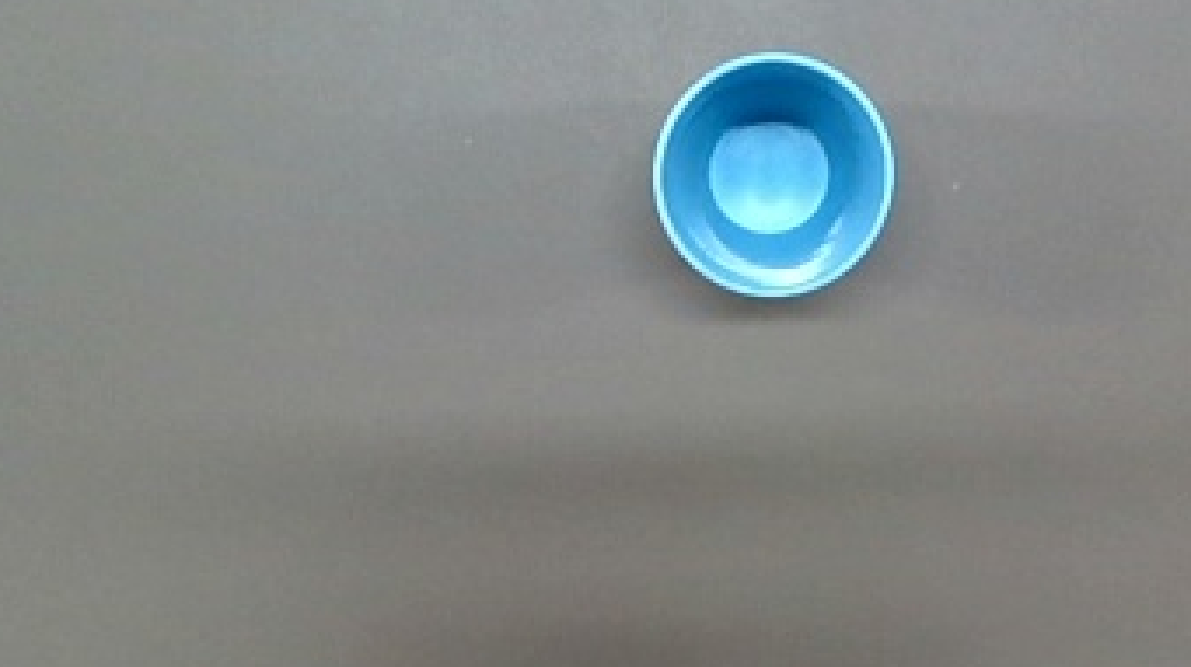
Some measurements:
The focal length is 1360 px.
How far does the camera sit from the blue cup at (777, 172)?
That's 53.5 centimetres.

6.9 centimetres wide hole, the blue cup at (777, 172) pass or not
No.

